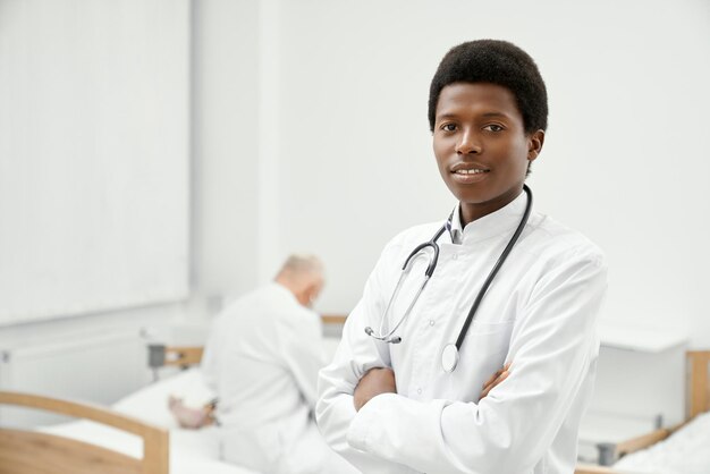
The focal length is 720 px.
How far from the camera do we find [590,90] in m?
1.90

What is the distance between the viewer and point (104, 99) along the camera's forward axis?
9.47 feet

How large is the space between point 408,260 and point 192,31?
2547 millimetres

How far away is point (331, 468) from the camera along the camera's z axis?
83.4 inches

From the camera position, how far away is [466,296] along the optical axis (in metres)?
1.00

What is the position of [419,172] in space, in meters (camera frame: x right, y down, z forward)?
(0.20, -0.20, 2.26)

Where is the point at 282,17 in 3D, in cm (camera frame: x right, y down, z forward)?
(-30, -92, 301)

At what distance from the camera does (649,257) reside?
1877 millimetres

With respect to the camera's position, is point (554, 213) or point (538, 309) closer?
point (538, 309)

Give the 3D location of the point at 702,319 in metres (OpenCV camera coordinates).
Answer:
(0.89, 0.21, 1.84)

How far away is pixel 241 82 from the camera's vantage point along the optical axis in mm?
3145

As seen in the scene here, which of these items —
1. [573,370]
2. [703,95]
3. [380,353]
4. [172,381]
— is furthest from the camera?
[172,381]

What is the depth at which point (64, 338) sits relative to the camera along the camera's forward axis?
9.21ft

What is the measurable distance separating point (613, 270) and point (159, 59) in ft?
7.00

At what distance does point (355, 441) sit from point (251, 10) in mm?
2505

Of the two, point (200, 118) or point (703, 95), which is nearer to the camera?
point (703, 95)

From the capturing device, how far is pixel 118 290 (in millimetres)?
2996

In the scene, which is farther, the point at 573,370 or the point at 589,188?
the point at 589,188

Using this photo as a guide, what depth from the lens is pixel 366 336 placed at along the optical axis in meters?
1.10

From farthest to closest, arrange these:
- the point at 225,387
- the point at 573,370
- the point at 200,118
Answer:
the point at 200,118 → the point at 225,387 → the point at 573,370

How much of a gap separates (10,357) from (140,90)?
1.21 m

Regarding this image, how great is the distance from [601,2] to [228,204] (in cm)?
188

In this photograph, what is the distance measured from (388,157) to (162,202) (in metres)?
1.22
